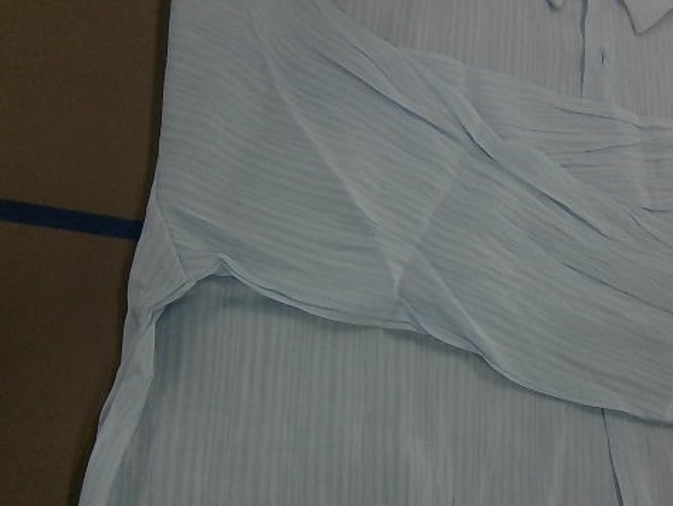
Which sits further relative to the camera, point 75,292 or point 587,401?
point 587,401

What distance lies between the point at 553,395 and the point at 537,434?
0.076 ft

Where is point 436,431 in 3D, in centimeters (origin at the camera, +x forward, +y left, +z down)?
(32.3, -5.0, 8.9)

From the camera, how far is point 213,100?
0.348m

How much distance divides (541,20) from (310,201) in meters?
0.205

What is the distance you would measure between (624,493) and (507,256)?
14.1cm

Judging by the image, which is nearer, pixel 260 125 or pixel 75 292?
pixel 75 292

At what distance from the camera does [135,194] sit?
0.326 metres

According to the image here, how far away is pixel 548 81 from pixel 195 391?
28.0cm

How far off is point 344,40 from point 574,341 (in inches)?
8.33

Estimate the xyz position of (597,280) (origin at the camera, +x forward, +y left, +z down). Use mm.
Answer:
(371, -150, 16)

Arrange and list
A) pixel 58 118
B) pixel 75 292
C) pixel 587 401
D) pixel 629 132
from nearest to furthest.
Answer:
pixel 75 292, pixel 58 118, pixel 587 401, pixel 629 132

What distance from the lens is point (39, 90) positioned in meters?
0.328

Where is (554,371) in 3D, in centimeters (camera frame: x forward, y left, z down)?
(34.8, -11.8, 6.4)

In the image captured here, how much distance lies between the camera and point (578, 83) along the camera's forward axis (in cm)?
41.5

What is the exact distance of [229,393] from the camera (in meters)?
0.306

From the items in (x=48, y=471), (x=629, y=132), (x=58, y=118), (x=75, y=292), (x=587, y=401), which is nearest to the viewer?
(x=48, y=471)

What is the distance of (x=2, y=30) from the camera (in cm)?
33.3

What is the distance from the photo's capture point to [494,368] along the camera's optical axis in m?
0.340

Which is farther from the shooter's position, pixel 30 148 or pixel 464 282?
pixel 464 282

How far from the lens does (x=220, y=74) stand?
354 millimetres

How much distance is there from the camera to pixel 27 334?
293 millimetres

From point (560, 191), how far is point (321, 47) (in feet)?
0.524
